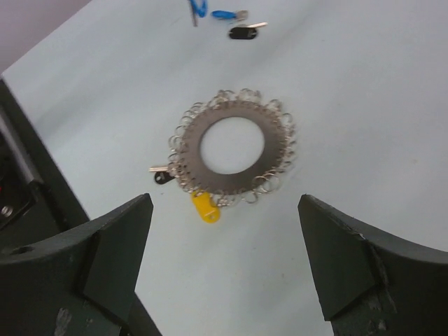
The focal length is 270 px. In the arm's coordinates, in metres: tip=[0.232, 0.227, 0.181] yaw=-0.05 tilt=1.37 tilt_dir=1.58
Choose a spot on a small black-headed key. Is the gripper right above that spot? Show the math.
Small black-headed key: pixel (162, 175)
Going straight down, the gripper lands at: (266, 254)
Offset right in the image: about -0.129 m
Offset up in the image: about 0.106 m
Image right, in the arm's axes = (cos(yaw), sin(yaw)) = (cos(-0.05), sin(-0.05)) = (0.999, -0.050)
Image up, in the arm's axes = (-sin(yaw), cos(yaw)) = (0.050, 0.999)
Move = offset right * image right + offset up * image up = -0.129 * (0.999, -0.050) + 0.106 * (0.050, 0.999) = (-0.124, 0.112) m
Goal = tip + move = (0.232, 0.227) + (-0.124, 0.112) = (0.108, 0.339) m
Distance to move = sqrt((-0.124)^2 + 0.112^2) = 0.167 m
Lined up (within 0.02 m)? 0.167 >= 0.02, so no
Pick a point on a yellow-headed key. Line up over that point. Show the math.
Yellow-headed key: pixel (204, 208)
Going straight down, the gripper lands at: (266, 254)
Offset right in the image: about -0.069 m
Offset up in the image: about 0.055 m
Image right, in the arm's axes = (cos(yaw), sin(yaw)) = (cos(-0.05), sin(-0.05)) = (0.999, -0.050)
Image up, in the arm's axes = (-sin(yaw), cos(yaw)) = (0.050, 0.999)
Move = offset right * image right + offset up * image up = -0.069 * (0.999, -0.050) + 0.055 * (0.050, 0.999) = (-0.066, 0.058) m
Goal = tip + move = (0.232, 0.227) + (-0.066, 0.058) = (0.166, 0.285) m
Distance to move = sqrt((-0.066)^2 + 0.058^2) = 0.088 m
Lined up before moving (within 0.02 m)? 0.088 >= 0.02, so no
